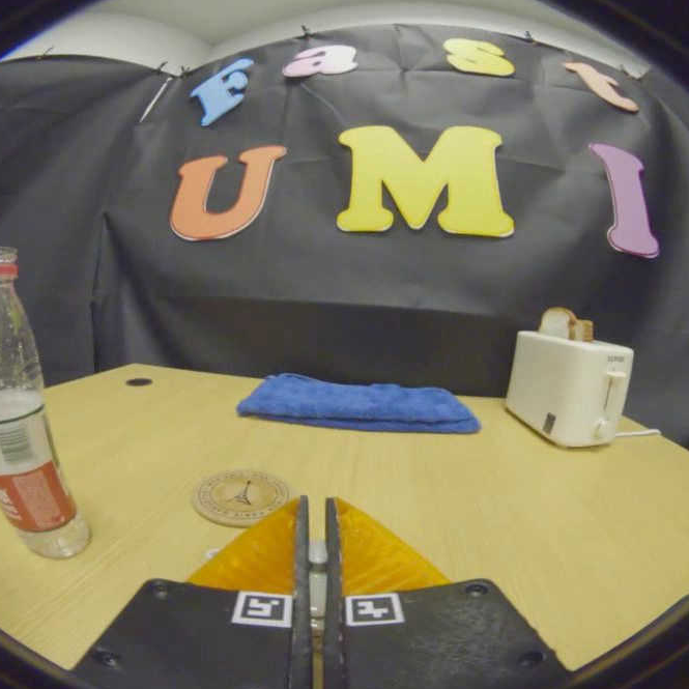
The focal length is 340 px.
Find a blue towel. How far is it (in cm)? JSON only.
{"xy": [383, 407], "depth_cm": 52.6}
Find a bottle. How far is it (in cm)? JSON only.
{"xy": [38, 500], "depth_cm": 15.2}
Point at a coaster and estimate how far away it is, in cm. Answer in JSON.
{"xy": [236, 495], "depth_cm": 28.9}
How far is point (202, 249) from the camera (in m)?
0.731
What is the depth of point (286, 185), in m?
0.645
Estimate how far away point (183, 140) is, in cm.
67.6
